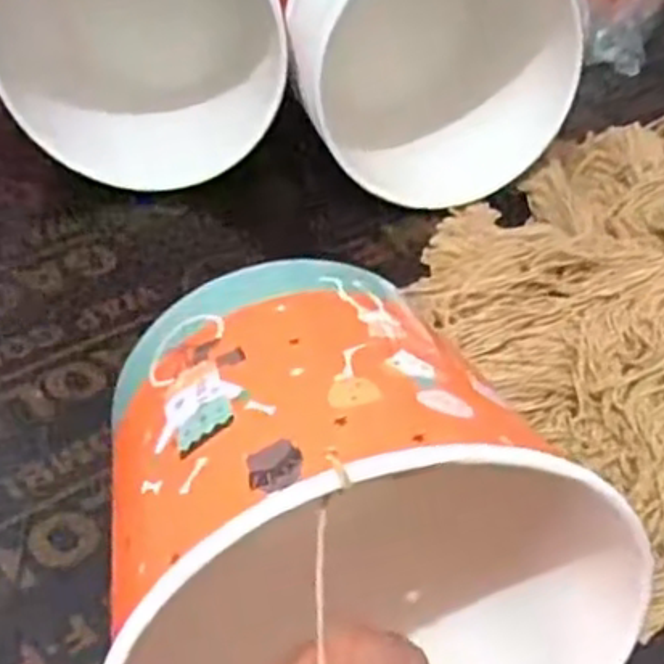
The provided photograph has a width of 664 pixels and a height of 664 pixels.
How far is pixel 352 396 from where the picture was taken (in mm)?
259

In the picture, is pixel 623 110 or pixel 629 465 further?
pixel 623 110

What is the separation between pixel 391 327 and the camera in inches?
12.01

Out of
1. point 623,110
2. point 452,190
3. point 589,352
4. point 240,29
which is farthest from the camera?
point 623,110

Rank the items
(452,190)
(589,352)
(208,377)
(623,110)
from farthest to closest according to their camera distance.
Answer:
(623,110)
(452,190)
(589,352)
(208,377)

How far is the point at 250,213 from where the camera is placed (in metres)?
0.604

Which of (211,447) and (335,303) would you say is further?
(335,303)

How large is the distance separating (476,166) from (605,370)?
0.187 meters

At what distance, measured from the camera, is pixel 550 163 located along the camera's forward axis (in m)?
0.623

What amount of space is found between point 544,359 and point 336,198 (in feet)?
0.652

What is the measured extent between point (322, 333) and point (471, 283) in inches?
9.33

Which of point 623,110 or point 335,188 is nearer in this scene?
point 335,188

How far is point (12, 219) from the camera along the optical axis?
576 mm

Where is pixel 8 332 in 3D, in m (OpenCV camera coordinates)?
(-0.165, 0.001, 0.506)

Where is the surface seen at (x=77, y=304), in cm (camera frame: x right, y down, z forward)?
(-13.5, -1.4, 52.4)

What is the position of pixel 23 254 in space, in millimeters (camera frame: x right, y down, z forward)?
(-172, -42, 554)

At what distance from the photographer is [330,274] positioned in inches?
13.27

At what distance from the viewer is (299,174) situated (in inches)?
24.18

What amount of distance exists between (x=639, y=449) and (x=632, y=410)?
22mm

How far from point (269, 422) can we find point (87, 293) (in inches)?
11.88

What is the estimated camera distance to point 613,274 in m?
0.508

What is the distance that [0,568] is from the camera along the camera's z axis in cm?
39.2

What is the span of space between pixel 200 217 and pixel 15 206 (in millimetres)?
108
